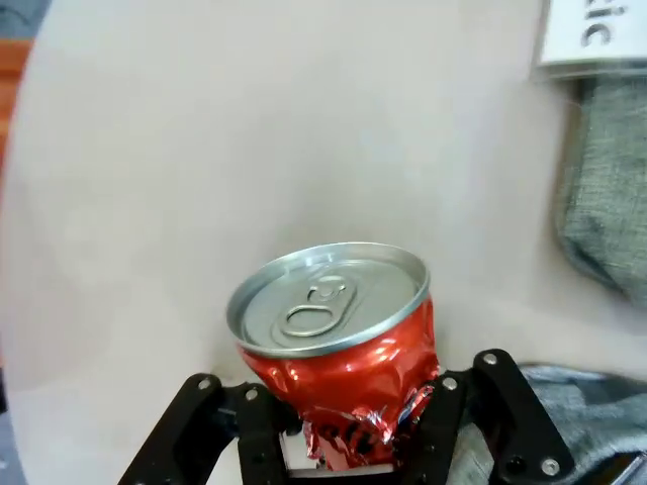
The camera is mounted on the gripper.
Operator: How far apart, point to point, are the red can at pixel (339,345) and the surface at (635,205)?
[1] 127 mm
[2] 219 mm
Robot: 1
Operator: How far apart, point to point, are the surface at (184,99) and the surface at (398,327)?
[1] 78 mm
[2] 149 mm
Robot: 2
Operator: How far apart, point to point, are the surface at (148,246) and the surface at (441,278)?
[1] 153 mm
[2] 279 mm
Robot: 1
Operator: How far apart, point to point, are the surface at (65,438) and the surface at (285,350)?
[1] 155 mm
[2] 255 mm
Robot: 2
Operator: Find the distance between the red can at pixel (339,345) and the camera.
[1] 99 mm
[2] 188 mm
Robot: 1
